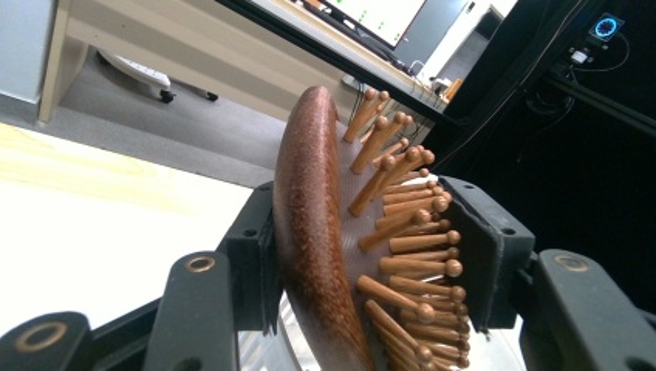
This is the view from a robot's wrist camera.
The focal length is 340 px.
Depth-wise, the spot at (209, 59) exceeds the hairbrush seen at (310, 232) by 44.6 inches.
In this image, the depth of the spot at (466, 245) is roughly 3.5 inches.
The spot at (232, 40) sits 46.3 inches from the camera.
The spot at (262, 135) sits 77.5 inches from the camera.
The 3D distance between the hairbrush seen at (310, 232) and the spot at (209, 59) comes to 51.0 inches.
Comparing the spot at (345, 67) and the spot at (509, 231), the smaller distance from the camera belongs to the spot at (509, 231).
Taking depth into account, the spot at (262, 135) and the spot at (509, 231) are 77.2 inches apart.
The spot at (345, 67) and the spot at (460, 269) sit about 39.8 inches from each other.
